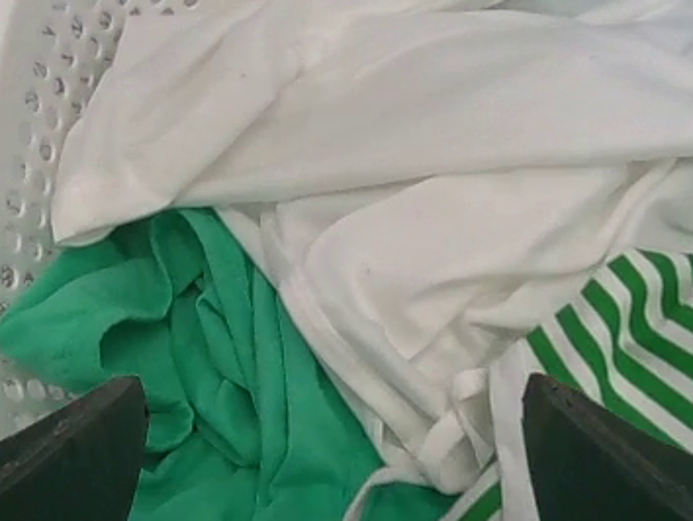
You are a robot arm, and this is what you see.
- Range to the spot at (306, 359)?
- about 22.7 centimeters
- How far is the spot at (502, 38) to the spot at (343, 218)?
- about 8.0 centimeters
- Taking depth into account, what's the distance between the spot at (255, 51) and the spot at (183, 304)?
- about 8.9 centimeters
